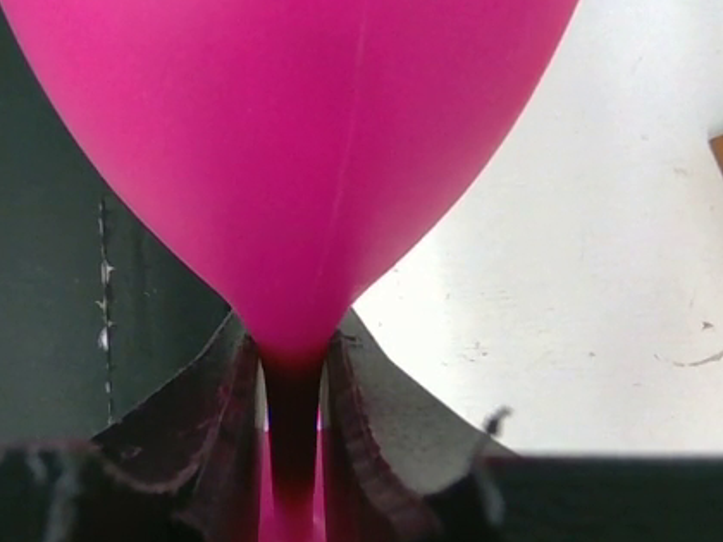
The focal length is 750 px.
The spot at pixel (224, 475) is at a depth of 7.3 centimetres.
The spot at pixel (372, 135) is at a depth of 8.7 centimetres.
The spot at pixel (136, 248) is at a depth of 36.6 centimetres.
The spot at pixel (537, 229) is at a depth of 38.1 centimetres.
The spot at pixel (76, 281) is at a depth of 36.2 centimetres.
